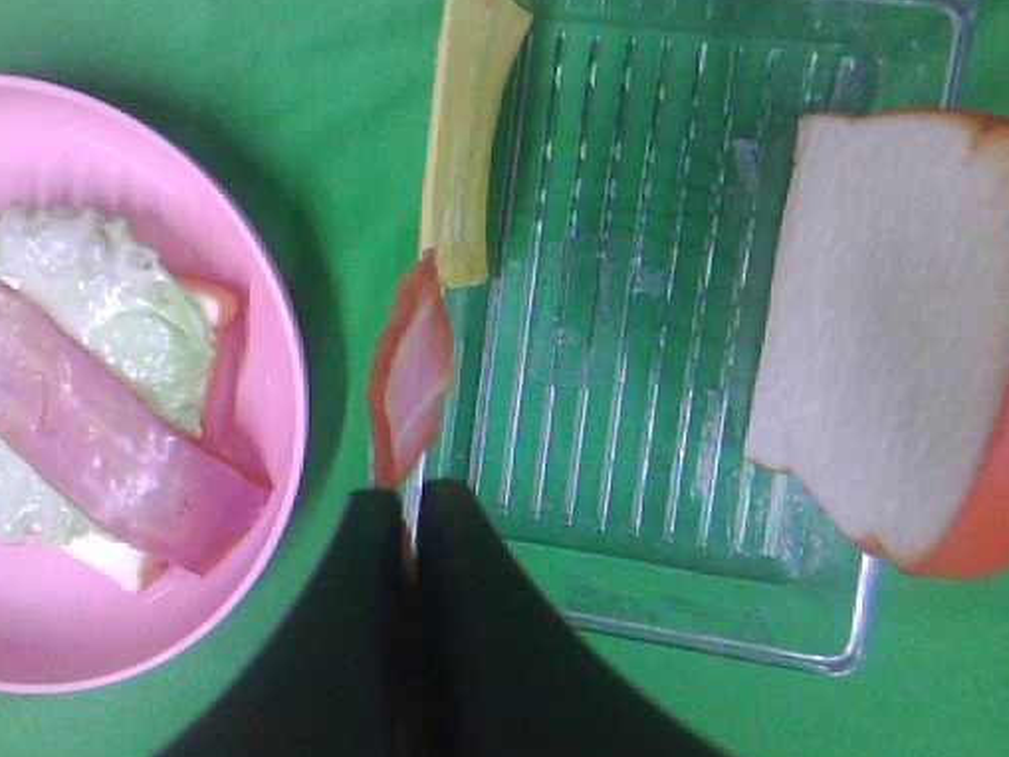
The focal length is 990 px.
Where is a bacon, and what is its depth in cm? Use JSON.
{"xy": [0, 357], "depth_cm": 33.4}
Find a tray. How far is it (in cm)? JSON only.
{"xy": [674, 60], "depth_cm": 32.0}
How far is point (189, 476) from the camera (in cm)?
33.2
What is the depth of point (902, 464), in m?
0.215
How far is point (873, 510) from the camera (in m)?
0.228
